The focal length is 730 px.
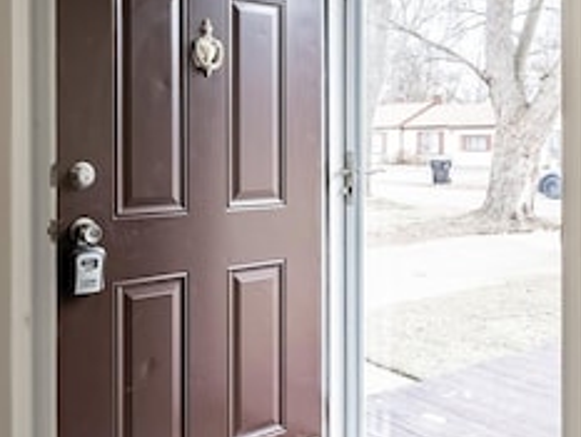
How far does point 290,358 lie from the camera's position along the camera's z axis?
2.40m

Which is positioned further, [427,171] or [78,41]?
[427,171]

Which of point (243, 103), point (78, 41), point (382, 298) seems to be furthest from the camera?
point (382, 298)

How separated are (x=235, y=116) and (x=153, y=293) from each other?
569 millimetres

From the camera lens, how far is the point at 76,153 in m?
1.89

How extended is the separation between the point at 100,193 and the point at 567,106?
1.19 metres

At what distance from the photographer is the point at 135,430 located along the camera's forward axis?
2.07m

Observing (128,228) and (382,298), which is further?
(382,298)

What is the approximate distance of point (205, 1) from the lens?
2.07 m

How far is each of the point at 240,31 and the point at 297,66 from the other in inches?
9.5

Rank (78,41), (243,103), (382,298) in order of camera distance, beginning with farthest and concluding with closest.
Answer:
1. (382,298)
2. (243,103)
3. (78,41)

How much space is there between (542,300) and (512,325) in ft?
0.53

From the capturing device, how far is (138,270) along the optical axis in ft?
6.67

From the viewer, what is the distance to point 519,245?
7.00ft

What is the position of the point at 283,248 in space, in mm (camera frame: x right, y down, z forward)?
(-24, 87, 2347)

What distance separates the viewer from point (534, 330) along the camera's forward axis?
84.4 inches

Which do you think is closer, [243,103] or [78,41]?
[78,41]

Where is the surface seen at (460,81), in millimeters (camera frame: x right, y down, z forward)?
(525, -431, 2234)

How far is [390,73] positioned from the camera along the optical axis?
2444 millimetres

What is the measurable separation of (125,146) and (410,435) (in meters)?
1.42

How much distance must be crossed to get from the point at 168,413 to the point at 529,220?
3.80 feet

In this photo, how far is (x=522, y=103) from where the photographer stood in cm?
206

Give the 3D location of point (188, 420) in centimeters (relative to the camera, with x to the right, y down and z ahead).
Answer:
(-29, 57, 216)
